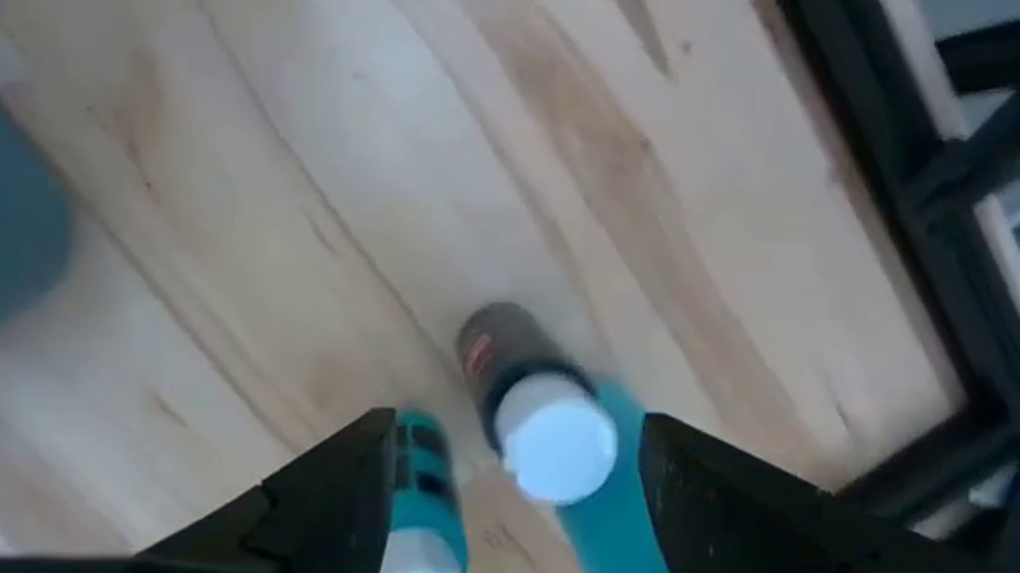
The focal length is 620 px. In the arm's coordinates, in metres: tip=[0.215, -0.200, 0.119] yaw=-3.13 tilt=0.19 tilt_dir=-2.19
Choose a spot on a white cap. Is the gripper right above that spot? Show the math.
White cap: at (558, 433)
Spot straight below the gripper: (456, 307)
Offset right in the image: about 0.015 m
Offset up in the image: about -0.013 m
Image right, in the arm's axes = (cos(yaw), sin(yaw)) = (cos(-3.13), sin(-3.13)) = (-1.000, -0.012)
Image up, in the arm's axes = (-sin(yaw), cos(yaw)) = (0.012, -1.000)
Move = offset right * image right + offset up * image up = 0.015 * (-1.000, -0.012) + (-0.013) * (0.012, -1.000) = (-0.015, 0.013) m
New position = tip + move = (0.215, -0.200) + (-0.015, 0.013) = (0.200, -0.187) m
Distance to move = sqrt((-0.015)^2 + 0.013^2) = 0.01985 m
Lined up (within 0.02 m)? 0.01985 < 0.02, so yes
